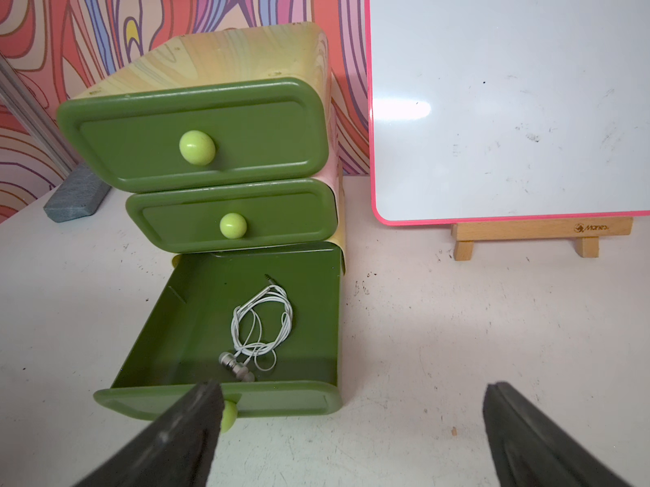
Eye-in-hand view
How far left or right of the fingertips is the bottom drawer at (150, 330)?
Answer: 217 millimetres left
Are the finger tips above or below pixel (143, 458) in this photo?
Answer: Above
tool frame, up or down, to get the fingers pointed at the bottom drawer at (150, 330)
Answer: Down
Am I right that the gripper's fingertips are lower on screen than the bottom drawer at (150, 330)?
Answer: Yes
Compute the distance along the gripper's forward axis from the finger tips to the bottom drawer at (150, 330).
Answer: About 152 millimetres
